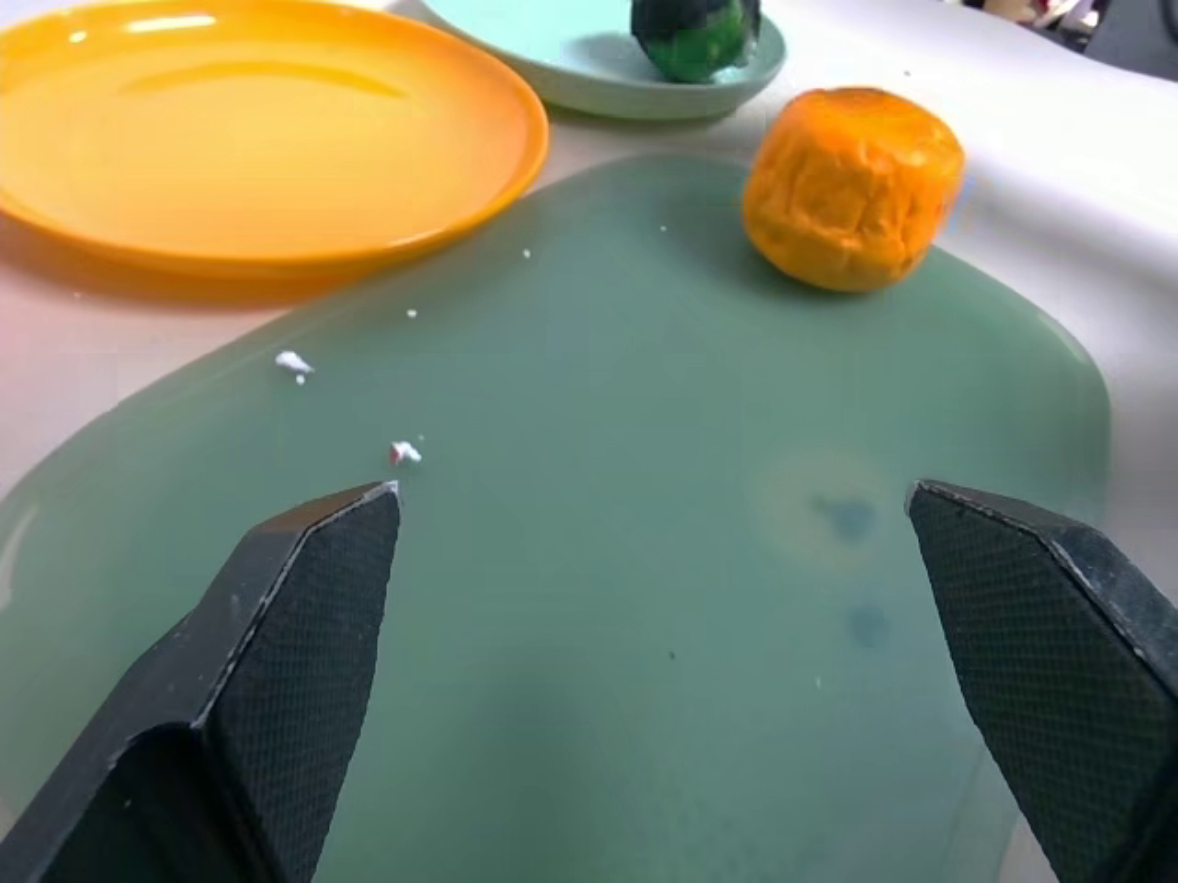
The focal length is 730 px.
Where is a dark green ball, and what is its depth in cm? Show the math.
Location: (696, 35)
Edges: (637, 42), (748, 42)
Span in pixels = 748 - 637 = 111 px
Real span ≈ 5.2 cm
Depth = focal length × real span / span in pixels = 730 × 5.2 / 111 = 34.2 cm
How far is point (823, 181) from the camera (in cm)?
23.5
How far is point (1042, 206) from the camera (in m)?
0.350
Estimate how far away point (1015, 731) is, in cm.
7.8
